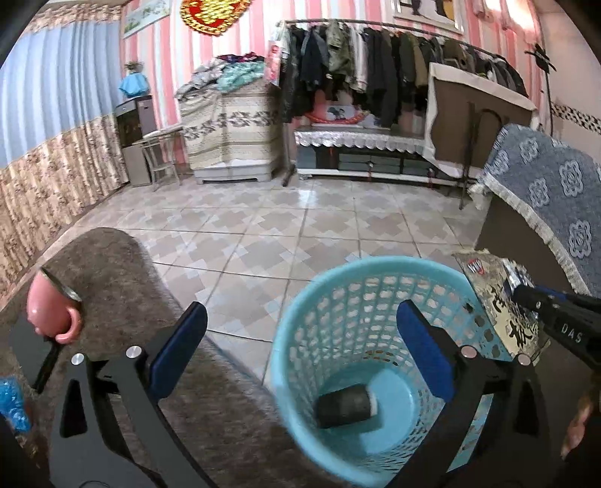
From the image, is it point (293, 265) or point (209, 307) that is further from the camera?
point (293, 265)

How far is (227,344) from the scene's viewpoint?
2.268 feet

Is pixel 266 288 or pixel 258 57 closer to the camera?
pixel 266 288

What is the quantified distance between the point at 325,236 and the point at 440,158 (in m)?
1.009

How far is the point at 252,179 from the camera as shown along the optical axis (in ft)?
6.183

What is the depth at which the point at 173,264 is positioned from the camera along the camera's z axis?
1.043 metres

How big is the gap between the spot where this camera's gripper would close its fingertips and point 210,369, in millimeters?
115

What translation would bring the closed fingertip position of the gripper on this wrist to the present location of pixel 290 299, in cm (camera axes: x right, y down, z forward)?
(-3.6, 19.4, 72.6)

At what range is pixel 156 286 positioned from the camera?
10.63 inches

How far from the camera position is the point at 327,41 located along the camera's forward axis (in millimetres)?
1070

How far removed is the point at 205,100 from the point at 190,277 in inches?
54.13

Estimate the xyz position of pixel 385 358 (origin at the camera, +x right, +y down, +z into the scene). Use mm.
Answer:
(136, 192, 319)

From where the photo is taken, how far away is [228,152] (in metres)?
1.714

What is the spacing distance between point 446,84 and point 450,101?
120mm

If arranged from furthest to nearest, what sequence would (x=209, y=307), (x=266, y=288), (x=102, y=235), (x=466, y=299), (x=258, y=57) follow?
1. (x=258, y=57)
2. (x=266, y=288)
3. (x=209, y=307)
4. (x=102, y=235)
5. (x=466, y=299)

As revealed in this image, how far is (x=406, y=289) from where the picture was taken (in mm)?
271

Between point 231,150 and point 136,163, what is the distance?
4.404ft

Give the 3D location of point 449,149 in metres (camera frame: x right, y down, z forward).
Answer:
(1.032, -0.613, 1.277)

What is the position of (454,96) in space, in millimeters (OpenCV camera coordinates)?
(1021, -941, 1058)

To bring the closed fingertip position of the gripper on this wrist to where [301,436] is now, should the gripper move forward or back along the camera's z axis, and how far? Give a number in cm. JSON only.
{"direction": "back", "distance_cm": 1.9}

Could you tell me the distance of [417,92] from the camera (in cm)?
127.2

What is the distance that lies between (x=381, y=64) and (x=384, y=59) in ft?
0.181

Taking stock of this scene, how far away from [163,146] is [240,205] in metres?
1.406

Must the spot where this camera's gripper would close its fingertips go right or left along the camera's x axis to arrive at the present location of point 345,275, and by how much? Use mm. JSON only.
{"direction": "right", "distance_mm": 49}

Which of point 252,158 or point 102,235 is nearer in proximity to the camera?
point 102,235

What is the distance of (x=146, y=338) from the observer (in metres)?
0.173

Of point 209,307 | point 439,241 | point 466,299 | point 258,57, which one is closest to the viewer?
point 466,299
